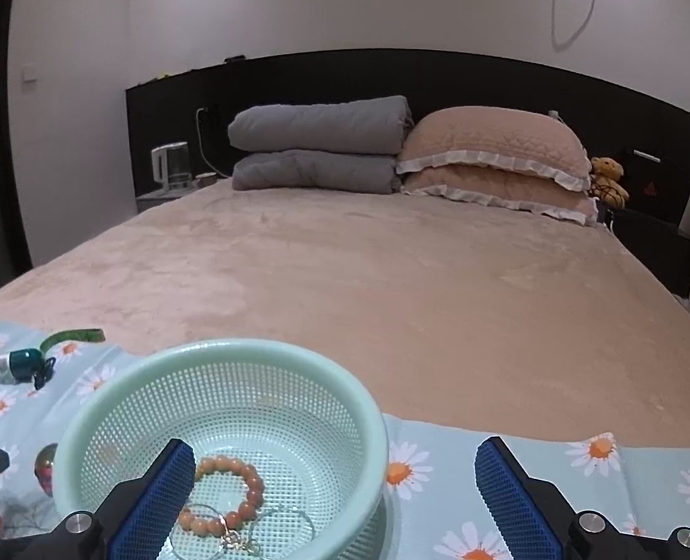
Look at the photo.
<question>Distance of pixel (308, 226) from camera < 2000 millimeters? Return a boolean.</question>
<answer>true</answer>
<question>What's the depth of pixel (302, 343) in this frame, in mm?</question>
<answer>423 millimeters</answer>
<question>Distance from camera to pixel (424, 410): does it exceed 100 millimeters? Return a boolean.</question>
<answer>true</answer>
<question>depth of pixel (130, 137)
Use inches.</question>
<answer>77 inches</answer>
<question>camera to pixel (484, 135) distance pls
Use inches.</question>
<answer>45 inches</answer>
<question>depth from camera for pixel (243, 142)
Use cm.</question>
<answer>134 centimeters</answer>
